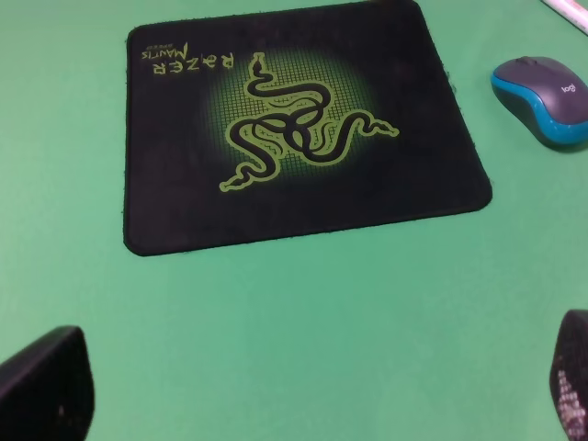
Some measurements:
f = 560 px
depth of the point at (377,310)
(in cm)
37.3cm
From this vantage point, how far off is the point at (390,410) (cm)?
33.9cm
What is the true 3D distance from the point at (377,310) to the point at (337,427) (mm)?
80mm
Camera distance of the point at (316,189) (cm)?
42.4cm
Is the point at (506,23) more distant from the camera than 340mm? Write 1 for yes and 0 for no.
1
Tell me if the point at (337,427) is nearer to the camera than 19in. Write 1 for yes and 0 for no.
1
